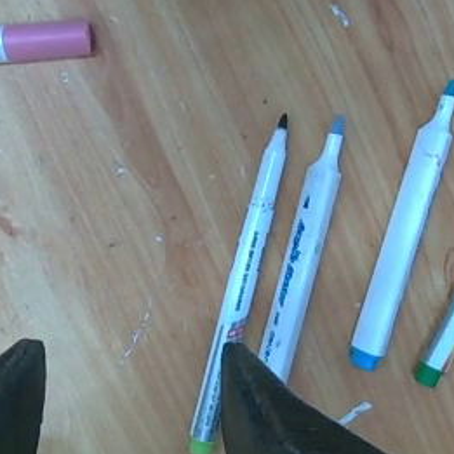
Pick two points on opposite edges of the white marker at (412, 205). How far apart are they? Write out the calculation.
Physical span ≈ 11.1 cm
Edge pixels: (361, 368), (452, 81)
Span in the image = sqrt((452 - 361)^2 + (368 - 81)^2) = 301 px
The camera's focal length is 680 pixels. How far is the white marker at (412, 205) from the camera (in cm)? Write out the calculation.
Distance = focal length * physical span / span in the image = 680 * 11.1 / 301 = 25.1 cm
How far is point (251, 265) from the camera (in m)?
0.25
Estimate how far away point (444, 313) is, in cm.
26.4
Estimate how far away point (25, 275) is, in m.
0.26
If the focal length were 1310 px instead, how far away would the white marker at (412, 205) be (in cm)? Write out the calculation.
Distance = focal length * physical span / span in the image = 1310 * 11.1 / 301 = 48.3 cm
